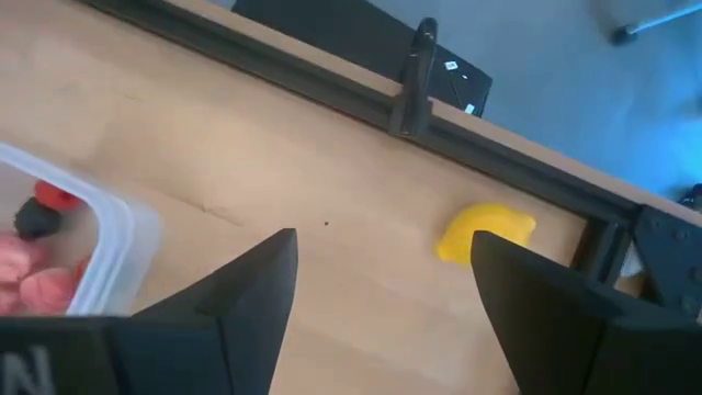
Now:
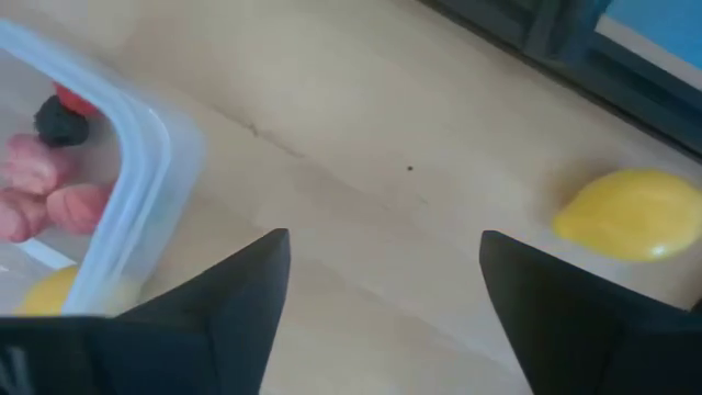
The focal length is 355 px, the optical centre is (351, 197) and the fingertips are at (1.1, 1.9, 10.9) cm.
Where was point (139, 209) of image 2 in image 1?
[107, 279]
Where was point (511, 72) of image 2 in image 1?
[387, 145]
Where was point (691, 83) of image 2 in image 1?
[498, 141]
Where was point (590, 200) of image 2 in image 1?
[459, 228]
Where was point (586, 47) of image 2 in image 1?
[427, 124]
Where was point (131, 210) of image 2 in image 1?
[101, 279]
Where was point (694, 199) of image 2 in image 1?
[518, 218]
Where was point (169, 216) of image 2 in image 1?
[132, 286]
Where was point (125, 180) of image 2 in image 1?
[99, 255]
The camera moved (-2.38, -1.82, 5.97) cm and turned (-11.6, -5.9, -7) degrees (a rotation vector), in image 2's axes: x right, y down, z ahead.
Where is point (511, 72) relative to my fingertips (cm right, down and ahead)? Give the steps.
Same point in image 1: (387, 145)
Lens distortion: small
With the camera's turn undone = (387, 145) rotated by (11.6, 5.9, 7) degrees = (438, 74)
Shift in x = 438 - 511 = -73 px
Pixels from centre = 438 - 351 = 87 px
Depth = (focal length * move right - pixels from centre * move ahead) / shift = (355 * (-2.38) - 87 * 5.97) / (-73) = (-844.9 - 519.39) / (-73) = -1364.29 / (-73) = 18.7 cm
Right of the camera = (x - centre x) * depth / focal length = (511 - 351) * 18.7 / 355 = 8.4 cm
Down from the camera = (y - centre y) * depth / focal length = (72 - 197) * 18.7 / 355 = -6.6 cm
Offset = (right, down, depth) - fingertips = (8.4, -6.6, 18.7) - (1.1, 1.9, 10.9) = (7.3, -8.5, 7.8) cm
Between the fingers? no
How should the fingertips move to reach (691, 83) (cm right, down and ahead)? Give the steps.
Same point in image 1: (498, 141)
Lens distortion: small
With the camera's turn undone = (498, 141) rotated by (11.6, 5.9, 7) degrees = (563, 82)
Shift in x = 563 - 691 = -128 px
Pixels from centre = 563 - 351 = 212 px
Depth = (focal length * move right - pixels from centre * move ahead) / shift = (355 * (-2.38) - 212 * 5.97) / (-128) = (-844.9 - 1265.64) / (-128) = -2110.54 / (-128) = 16.5 cm
Right of the camera: about 16.0 cm
Down from the camera: about -5.4 cm
Offset = (right, down, depth) - fingertips = (16.0, -5.4, 16.5) - (1.1, 1.9, 10.9) = (14.9, -7.3, 5.6) cm
Between the fingers? no
